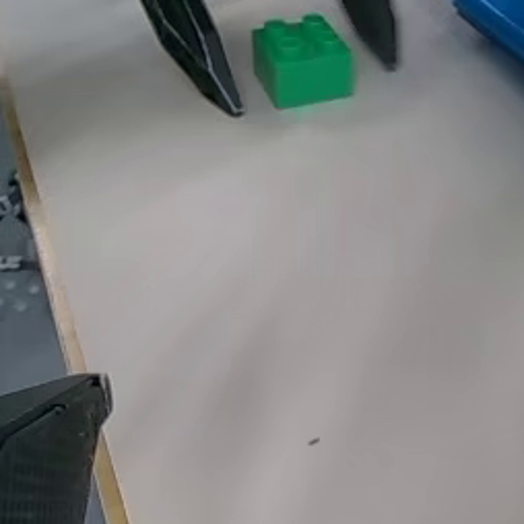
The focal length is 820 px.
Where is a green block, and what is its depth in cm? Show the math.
Location: (302, 58)
Endpoints: (257, 68), (350, 54)
Span in pixels = √((350 − 257)² + (68 − 54)²) = 94 px
Real span ≈ 3.7 cm
Depth = focal length × real span / span in pixels = 820 × 3.7 / 94 = 32.3 cm
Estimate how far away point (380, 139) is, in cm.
30.2
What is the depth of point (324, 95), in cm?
31.5
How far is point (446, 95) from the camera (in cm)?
32.2
